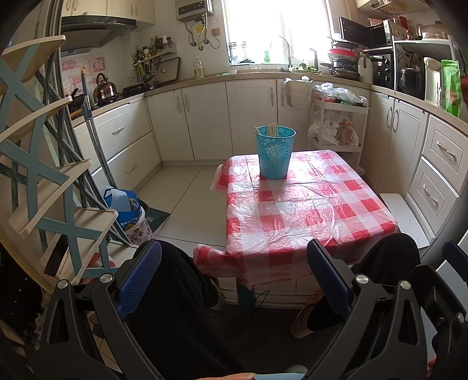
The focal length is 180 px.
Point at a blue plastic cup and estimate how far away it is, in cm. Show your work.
Position in the image: (275, 155)
Endpoints: (257, 153), (292, 149)
Span in the image = √((292 − 257)² + (153 − 149)²) = 35 px
True span ≈ 11.7 cm
Distance = focal length × true span / span in the image = 180 × 11.7 / 35 = 60.2 cm
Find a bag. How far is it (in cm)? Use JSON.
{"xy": [128, 213], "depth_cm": 71.9}
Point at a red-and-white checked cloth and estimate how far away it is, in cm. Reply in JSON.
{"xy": [304, 213], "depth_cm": 46.3}
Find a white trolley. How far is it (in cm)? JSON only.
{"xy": [340, 107], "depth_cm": 85.7}
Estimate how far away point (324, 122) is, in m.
0.974
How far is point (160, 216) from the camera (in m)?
1.145
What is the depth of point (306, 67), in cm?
106.3
